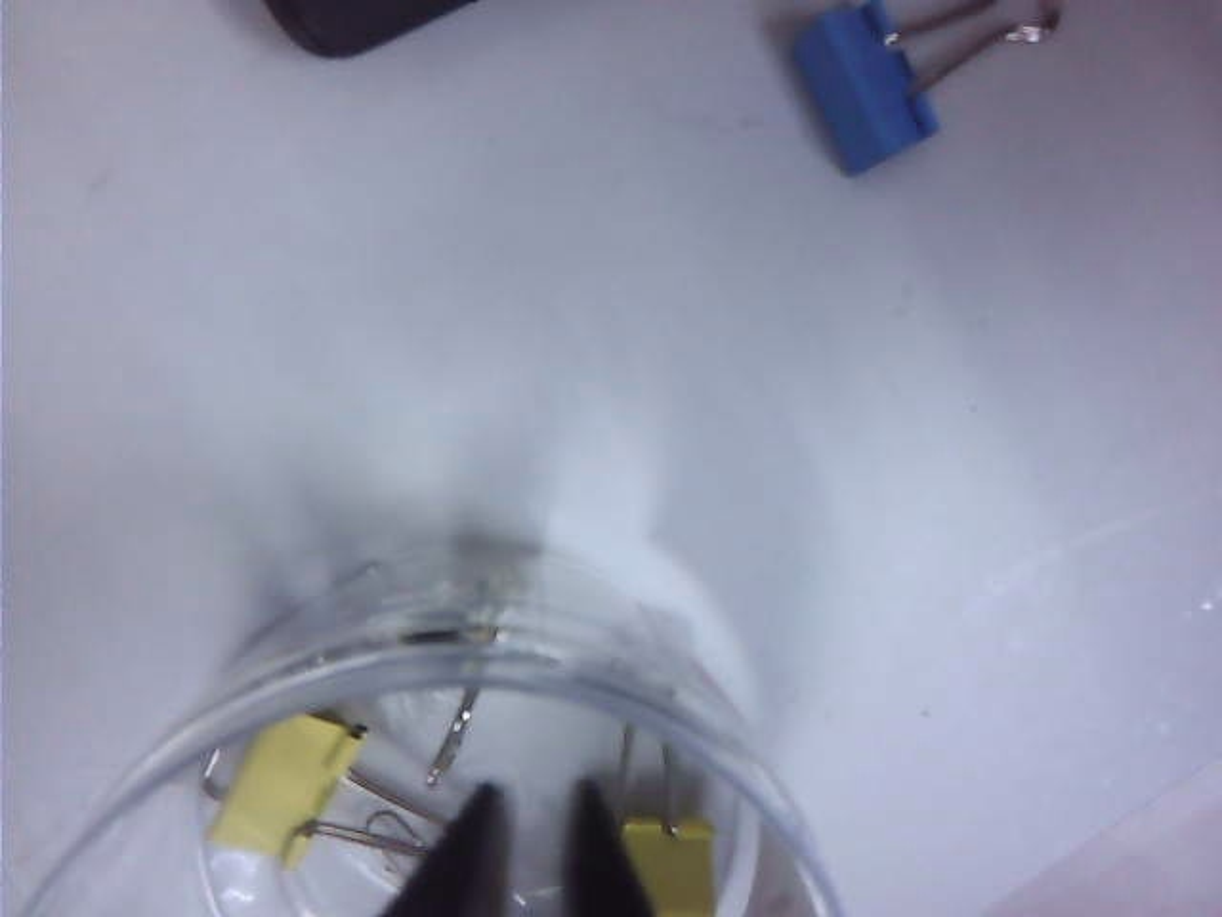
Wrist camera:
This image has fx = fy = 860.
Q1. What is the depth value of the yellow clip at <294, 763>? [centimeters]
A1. 15 cm

